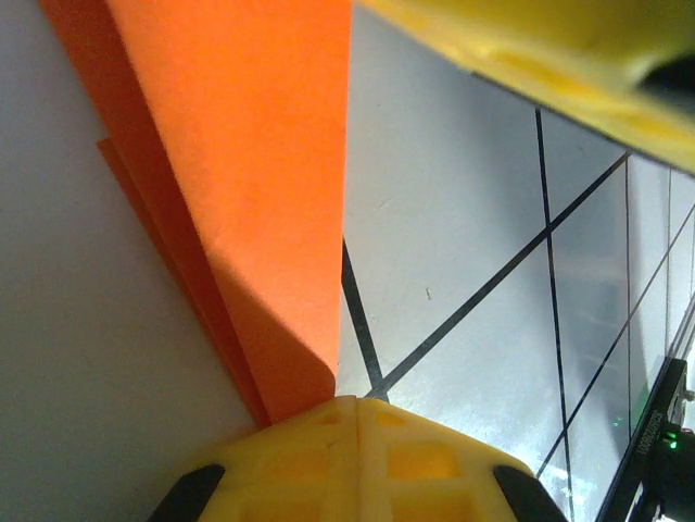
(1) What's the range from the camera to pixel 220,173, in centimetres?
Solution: Approximately 6 cm
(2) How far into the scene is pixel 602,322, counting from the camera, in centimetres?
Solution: Approximately 22 cm
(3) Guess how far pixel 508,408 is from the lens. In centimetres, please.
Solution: Approximately 16 cm
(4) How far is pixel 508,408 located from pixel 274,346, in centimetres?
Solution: Approximately 11 cm
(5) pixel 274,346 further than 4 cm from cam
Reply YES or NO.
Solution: YES
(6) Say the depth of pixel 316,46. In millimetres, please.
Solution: Approximately 67 mm
